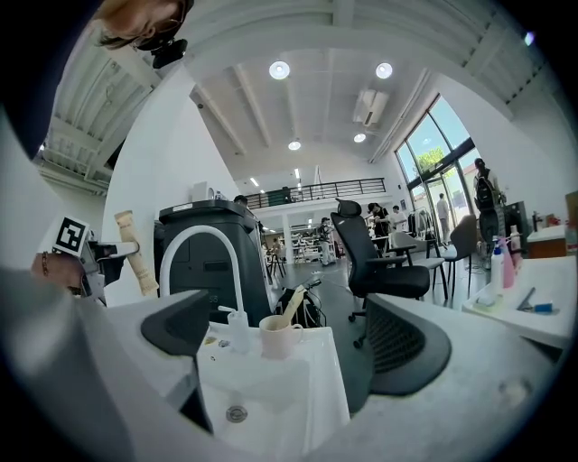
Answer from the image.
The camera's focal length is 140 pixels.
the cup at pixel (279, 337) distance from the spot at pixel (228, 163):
741.8 cm
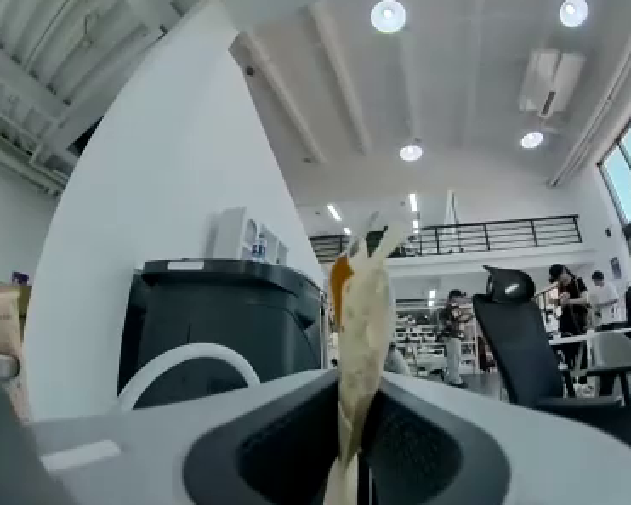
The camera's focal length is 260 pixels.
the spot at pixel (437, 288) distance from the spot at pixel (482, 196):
255.0 cm
